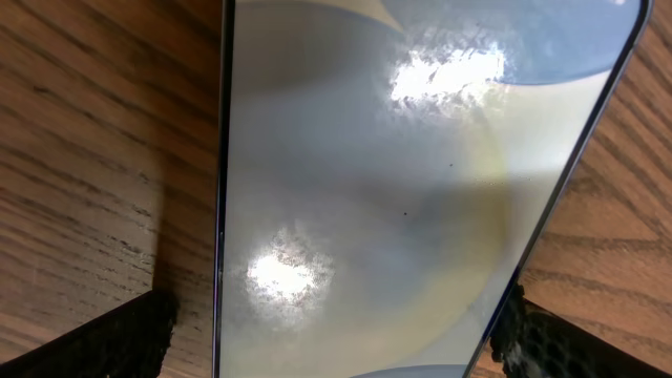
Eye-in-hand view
gripper lateral delta to the phone - right by 1.8 cm
the phone depth from viewpoint - 7.6 cm
Up or down in image to aim the fingers at the phone - up
